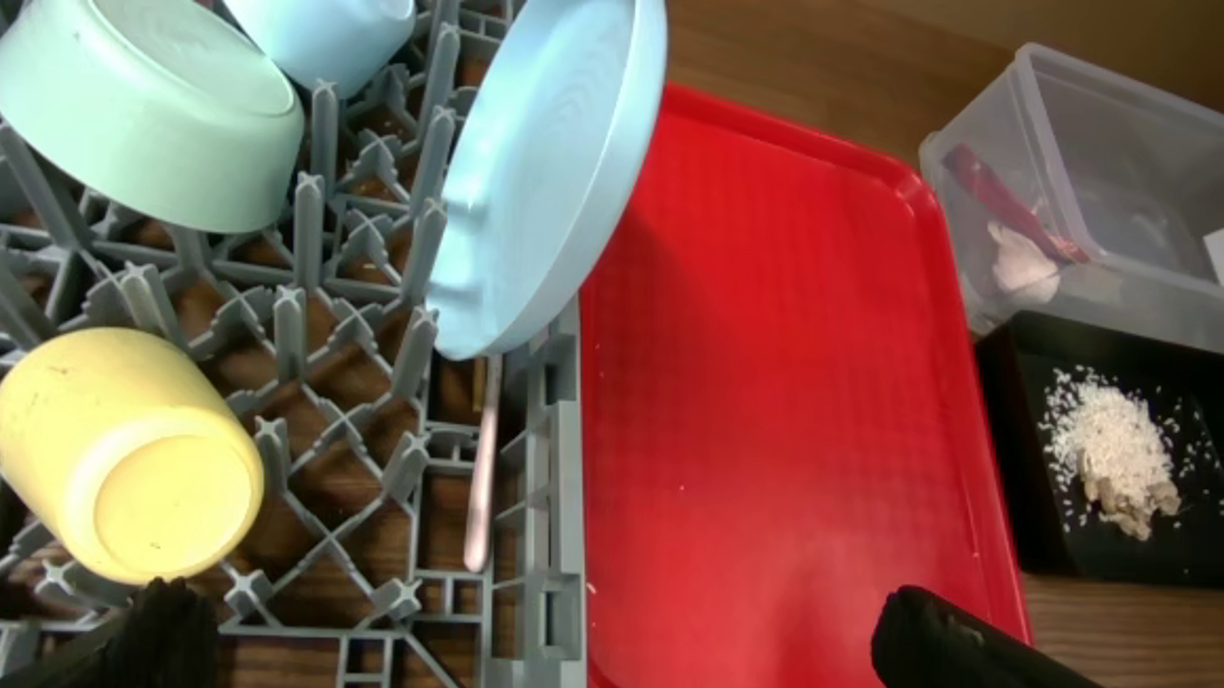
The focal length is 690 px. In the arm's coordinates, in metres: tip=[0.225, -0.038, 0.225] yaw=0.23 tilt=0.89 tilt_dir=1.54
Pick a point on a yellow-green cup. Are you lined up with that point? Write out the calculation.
Yellow-green cup: pixel (125, 456)
Spot straight below the gripper: (387, 651)
Gap right in the image ≈ -0.089 m
Gap up in the image ≈ 0.049 m
Image right, in the arm's axes = (cos(yaw), sin(yaw)) = (cos(0.23), sin(0.23)) = (0.974, 0.228)
Image up, in the arm's axes = (-sin(yaw), cos(yaw)) = (-0.228, 0.974)
Move = gap right × image right + gap up × image up = -0.089 × (0.974, 0.228) + 0.049 × (-0.228, 0.974) = (-0.098, 0.027) m
New position = tip + move = (0.225, -0.038) + (-0.098, 0.027) = (0.127, -0.011) m
Distance to move = √((-0.098)² + 0.027²) = 0.102 m
Lined up (within 0.02 m)? 0.102 ≥ 0.02, so no
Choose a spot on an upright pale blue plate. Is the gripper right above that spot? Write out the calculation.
Upright pale blue plate: pixel (549, 172)
Spot straight below the gripper: (387, 651)
Gap right in the image ≈ 0.047 m
Gap up in the image ≈ 0.210 m
Image right, in the arm's axes = (cos(yaw), sin(yaw)) = (cos(0.23), sin(0.23)) = (0.974, 0.228)
Image up, in the arm's axes = (-sin(yaw), cos(yaw)) = (-0.228, 0.974)
Move = gap right × image right + gap up × image up = 0.047 × (0.974, 0.228) + 0.210 × (-0.228, 0.974) = (-0.002, 0.215) m
New position = tip + move = (0.225, -0.038) + (-0.002, 0.215) = (0.223, 0.177) m
Distance to move = √((-0.002)² + 0.215²) = 0.215 m
Lined up (within 0.02 m)? 0.215 ≥ 0.02, so no
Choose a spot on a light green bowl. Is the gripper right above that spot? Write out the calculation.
Light green bowl: pixel (140, 106)
Spot straight below the gripper: (387, 651)
Gap right in the image ≈ -0.115 m
Gap up in the image ≈ 0.177 m
Image right, in the arm's axes = (cos(yaw), sin(yaw)) = (cos(0.23), sin(0.23)) = (0.974, 0.228)
Image up, in the arm's axes = (-sin(yaw), cos(yaw)) = (-0.228, 0.974)
Move = gap right × image right + gap up × image up = -0.115 × (0.974, 0.228) + 0.177 × (-0.228, 0.974) = (-0.152, 0.146) m
New position = tip + move = (0.225, -0.038) + (-0.152, 0.146) = (0.073, 0.108) m
Distance to move = √((-0.152)² + 0.146²) = 0.211 m
Lined up (within 0.02 m)? 0.211 ≥ 0.02, so no
